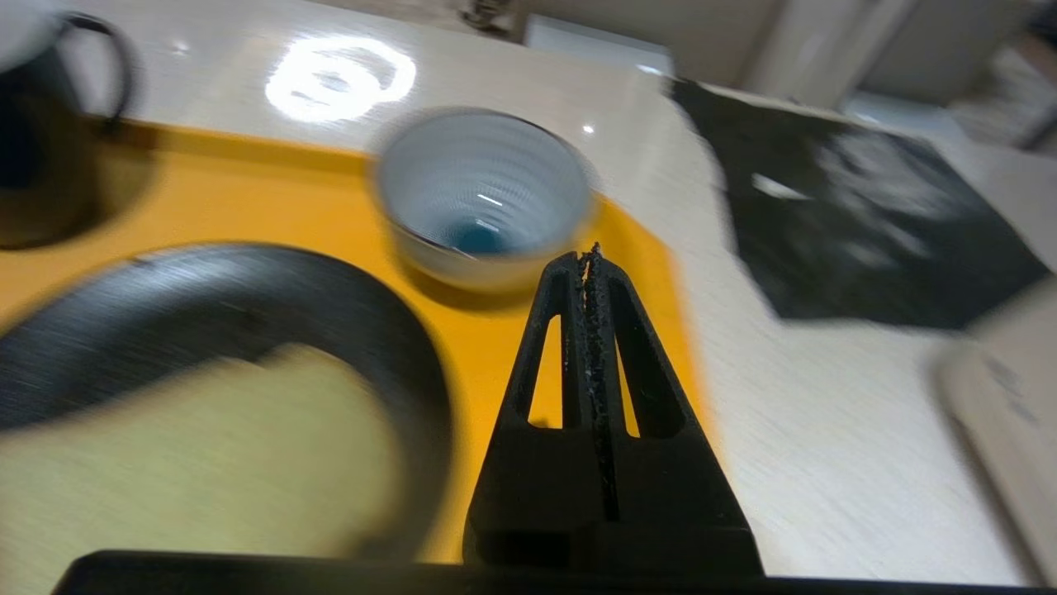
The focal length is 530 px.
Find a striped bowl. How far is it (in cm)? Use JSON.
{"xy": [484, 193], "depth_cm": 31.6}
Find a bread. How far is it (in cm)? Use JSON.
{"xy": [206, 447], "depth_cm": 20.1}
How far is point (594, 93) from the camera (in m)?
0.458
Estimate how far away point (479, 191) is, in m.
0.315
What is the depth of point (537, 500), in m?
0.071
